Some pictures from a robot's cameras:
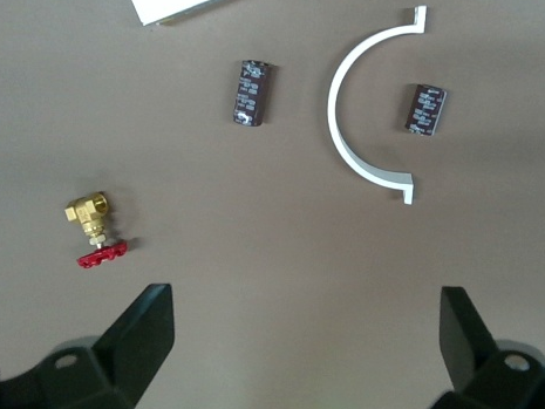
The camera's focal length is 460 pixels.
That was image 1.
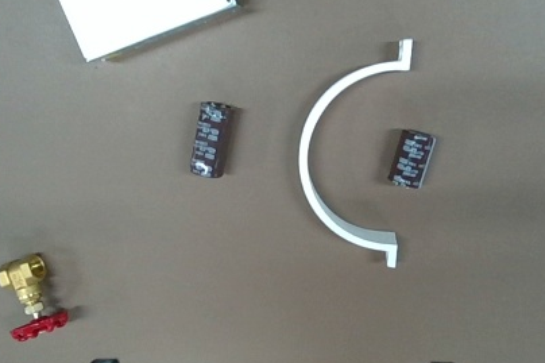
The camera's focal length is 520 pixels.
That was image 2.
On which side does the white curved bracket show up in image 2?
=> Right.
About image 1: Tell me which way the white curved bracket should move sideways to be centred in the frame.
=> Left.
